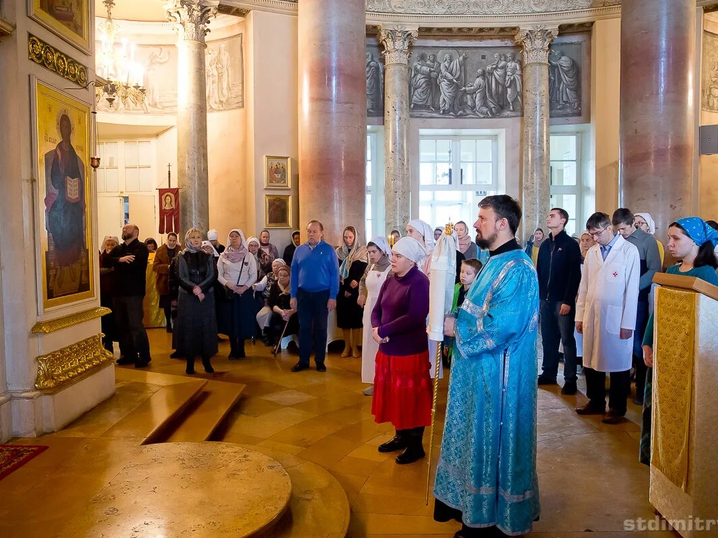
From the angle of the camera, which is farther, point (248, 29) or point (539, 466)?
point (248, 29)

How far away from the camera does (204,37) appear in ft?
39.1

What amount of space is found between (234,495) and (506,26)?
1372 centimetres

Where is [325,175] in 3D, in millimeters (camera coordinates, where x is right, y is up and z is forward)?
(-548, 1519, 9346)

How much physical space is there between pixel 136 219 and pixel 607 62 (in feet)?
40.3

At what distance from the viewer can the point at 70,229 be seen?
16.1 feet

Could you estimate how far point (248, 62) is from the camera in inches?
505

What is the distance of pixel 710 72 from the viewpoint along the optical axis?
13762mm

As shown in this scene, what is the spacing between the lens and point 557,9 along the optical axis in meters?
13.8

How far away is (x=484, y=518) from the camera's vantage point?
2.93 meters

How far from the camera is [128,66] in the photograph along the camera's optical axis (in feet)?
35.3

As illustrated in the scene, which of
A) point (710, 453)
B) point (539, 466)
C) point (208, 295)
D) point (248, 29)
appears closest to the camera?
point (710, 453)

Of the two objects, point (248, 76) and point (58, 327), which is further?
point (248, 76)

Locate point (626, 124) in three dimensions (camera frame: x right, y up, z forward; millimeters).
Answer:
(4453, 2411, 9513)

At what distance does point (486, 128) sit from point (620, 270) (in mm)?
10492

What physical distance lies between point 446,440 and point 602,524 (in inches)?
42.9

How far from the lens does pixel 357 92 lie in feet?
30.7

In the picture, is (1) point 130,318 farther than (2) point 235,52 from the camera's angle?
No

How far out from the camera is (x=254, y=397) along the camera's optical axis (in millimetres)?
6106

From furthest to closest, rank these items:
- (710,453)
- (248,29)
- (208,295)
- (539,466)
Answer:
(248,29) > (208,295) > (539,466) > (710,453)

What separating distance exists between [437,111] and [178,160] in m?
6.77

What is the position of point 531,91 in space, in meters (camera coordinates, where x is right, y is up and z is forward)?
(4.22, 4.36, 14.04)

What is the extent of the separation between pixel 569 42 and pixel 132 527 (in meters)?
14.9
